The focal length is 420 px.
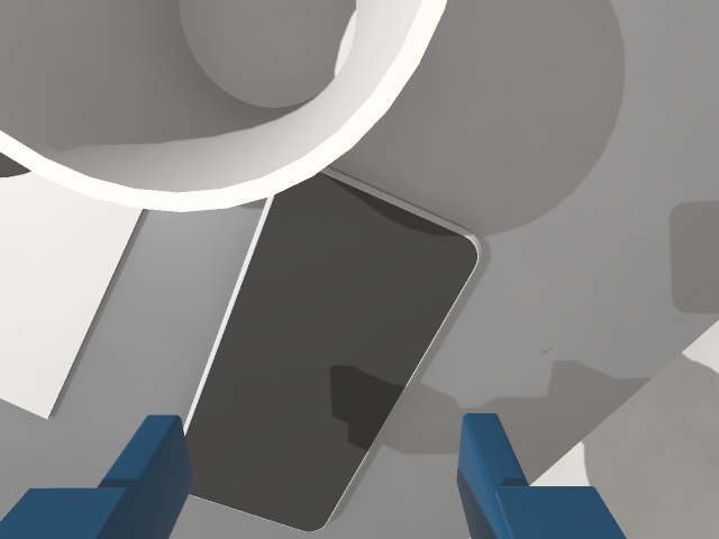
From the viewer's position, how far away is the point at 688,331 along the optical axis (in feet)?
0.53

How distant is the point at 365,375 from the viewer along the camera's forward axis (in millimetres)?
161

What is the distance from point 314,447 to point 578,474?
18.3 centimetres

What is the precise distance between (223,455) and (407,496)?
86 mm

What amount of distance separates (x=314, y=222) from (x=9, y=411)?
16.0 cm

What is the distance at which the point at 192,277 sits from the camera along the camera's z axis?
6.16 inches

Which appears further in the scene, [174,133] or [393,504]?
[393,504]

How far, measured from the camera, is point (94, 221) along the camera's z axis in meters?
0.15

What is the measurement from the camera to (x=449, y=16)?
0.12 m

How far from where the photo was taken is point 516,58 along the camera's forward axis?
0.13m

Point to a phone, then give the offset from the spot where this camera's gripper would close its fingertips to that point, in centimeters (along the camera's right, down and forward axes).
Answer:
(320,345), offset (-0.5, -1.7, 5.1)

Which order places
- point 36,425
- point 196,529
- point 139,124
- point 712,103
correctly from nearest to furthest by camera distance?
point 139,124 < point 712,103 < point 36,425 < point 196,529

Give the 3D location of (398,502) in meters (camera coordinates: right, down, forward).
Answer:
(0.018, 0.109, 0.196)

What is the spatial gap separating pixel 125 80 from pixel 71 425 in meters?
0.16

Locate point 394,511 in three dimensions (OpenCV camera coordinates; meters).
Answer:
(0.017, 0.114, 0.198)

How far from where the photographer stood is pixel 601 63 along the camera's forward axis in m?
0.13

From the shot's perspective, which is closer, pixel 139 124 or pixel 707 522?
pixel 139 124

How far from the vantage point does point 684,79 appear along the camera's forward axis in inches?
5.14
